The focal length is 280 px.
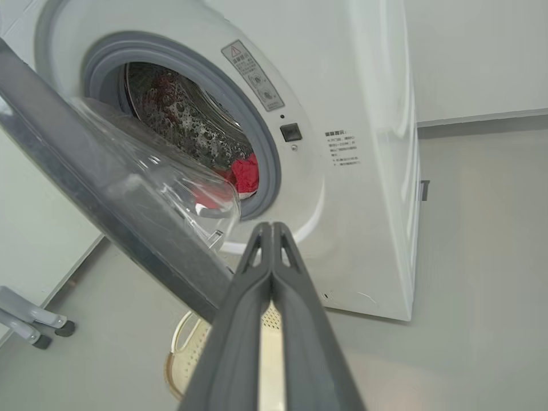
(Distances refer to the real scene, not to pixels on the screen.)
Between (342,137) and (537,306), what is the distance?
49.3 centimetres

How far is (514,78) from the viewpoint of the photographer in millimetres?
685

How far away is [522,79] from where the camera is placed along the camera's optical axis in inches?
26.79

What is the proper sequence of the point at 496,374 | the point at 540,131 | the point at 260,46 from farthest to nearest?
the point at 540,131 > the point at 496,374 > the point at 260,46

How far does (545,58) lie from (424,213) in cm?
41.6

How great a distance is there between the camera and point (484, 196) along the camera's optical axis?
2.263 feet

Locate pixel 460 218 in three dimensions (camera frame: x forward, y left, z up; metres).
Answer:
(0.671, -0.440, -0.031)

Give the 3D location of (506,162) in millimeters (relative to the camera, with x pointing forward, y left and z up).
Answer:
(742, -600, 111)

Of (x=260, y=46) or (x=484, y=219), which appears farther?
(x=484, y=219)

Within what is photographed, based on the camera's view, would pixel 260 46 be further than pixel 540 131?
No

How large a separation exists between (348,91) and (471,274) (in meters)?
0.509

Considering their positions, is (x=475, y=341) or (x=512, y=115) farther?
(x=512, y=115)

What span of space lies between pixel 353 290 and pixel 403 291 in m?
0.085

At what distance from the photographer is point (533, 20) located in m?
0.601

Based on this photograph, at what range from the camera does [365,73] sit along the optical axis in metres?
0.246

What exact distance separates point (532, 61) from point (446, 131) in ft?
1.020

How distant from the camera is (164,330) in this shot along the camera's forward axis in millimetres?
749

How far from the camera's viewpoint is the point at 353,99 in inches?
10.10

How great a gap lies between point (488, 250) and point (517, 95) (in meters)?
0.411

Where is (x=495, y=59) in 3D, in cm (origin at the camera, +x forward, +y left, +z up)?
(67.9, -51.6, 34.2)

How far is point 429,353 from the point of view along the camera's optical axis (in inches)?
18.91

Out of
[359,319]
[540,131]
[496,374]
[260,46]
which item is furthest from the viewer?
[540,131]

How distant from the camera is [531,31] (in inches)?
24.15
